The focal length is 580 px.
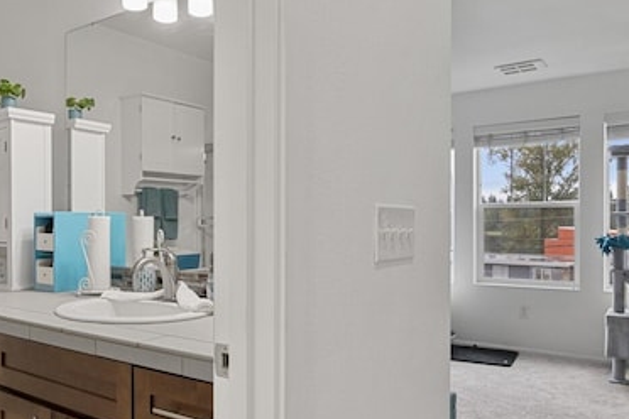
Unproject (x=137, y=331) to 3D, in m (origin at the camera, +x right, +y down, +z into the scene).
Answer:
(-0.46, 0.32, 1.47)

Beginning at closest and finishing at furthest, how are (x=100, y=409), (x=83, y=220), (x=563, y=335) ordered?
(x=100, y=409), (x=83, y=220), (x=563, y=335)

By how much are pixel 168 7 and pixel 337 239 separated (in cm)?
171

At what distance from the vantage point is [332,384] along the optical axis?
1.04m

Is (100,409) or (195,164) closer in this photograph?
(100,409)

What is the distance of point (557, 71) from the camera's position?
5114 millimetres

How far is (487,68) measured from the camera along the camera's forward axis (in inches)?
195

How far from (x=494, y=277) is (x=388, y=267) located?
4.80 m

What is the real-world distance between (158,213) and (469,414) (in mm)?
2437

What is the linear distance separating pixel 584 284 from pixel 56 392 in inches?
189

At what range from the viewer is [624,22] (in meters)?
3.92

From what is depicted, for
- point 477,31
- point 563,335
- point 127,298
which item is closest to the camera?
point 127,298

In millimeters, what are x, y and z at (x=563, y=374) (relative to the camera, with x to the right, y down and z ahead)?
(1951, 1305, 4717)

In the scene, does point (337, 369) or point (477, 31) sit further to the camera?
point (477, 31)

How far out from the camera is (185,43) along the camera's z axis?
2313 millimetres

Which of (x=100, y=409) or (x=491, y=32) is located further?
(x=491, y=32)

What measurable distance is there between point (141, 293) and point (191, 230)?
0.31m

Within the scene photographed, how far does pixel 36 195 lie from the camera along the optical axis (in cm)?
262

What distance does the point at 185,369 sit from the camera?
1.25 meters

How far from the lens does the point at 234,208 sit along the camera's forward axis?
0.93 metres

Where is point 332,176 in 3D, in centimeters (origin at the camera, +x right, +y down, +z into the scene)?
(3, -6, 104)

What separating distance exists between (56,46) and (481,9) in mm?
2453

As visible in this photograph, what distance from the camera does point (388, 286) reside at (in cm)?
123
